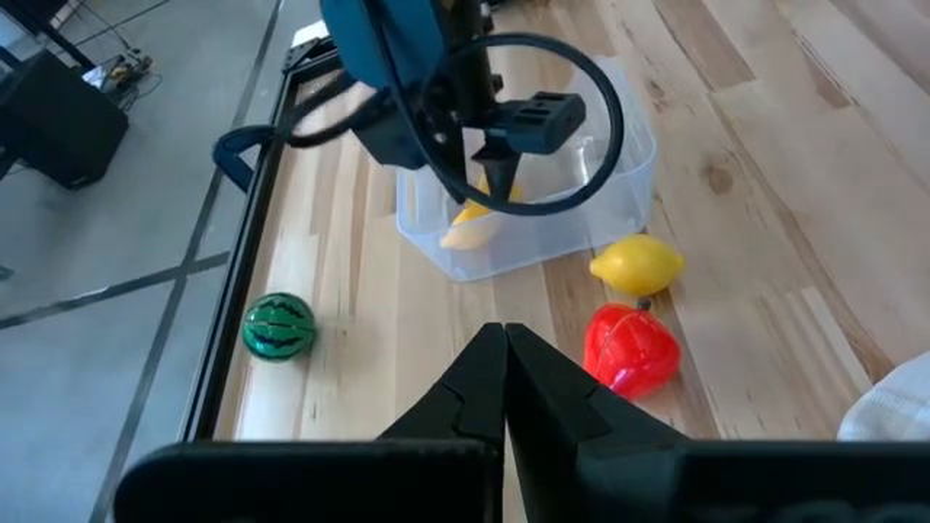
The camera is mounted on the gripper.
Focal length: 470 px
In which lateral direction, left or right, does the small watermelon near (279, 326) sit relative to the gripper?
Confirmed: left.
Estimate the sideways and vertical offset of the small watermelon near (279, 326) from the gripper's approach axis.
You'd move 0.173 m left and 0.130 m down.
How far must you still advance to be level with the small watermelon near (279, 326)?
0.262 m forward.
